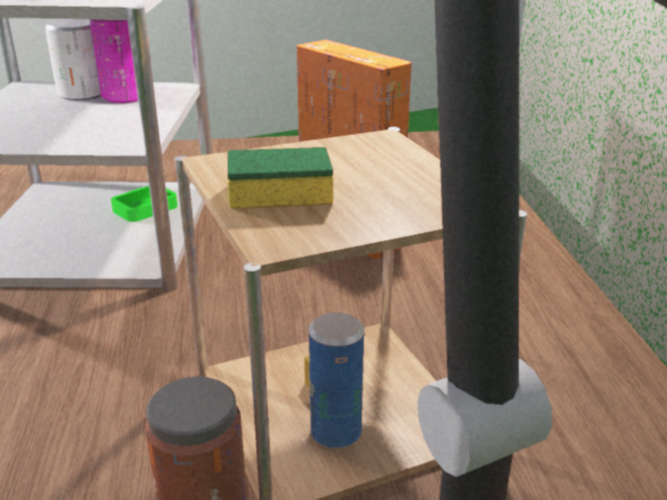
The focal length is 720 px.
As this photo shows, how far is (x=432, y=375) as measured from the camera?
2.770 feet

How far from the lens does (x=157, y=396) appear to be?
60.0 cm

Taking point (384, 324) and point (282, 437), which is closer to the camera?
point (282, 437)

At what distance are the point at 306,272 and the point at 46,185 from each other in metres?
0.546

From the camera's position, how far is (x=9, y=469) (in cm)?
71.8

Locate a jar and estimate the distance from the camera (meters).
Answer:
(196,441), 0.568 meters

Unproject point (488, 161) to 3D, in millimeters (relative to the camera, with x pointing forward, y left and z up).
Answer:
(434, -94, 54)

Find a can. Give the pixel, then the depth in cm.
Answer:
(72, 59), 109.5 cm

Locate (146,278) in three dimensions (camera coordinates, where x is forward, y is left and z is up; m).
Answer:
(1.012, 0.259, -0.039)

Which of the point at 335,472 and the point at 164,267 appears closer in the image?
the point at 335,472

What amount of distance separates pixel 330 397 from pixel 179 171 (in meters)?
0.267

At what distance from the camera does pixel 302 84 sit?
1.086 meters

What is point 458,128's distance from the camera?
43.3 cm

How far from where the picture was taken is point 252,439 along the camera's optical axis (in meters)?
0.738

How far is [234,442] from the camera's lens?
0.593 metres

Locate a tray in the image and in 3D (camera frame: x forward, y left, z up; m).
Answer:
(138,203), at (1.220, 0.326, 0.077)

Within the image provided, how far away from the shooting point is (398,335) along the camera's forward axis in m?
0.915

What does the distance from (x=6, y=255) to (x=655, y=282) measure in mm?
960

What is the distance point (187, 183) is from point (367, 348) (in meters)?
0.303
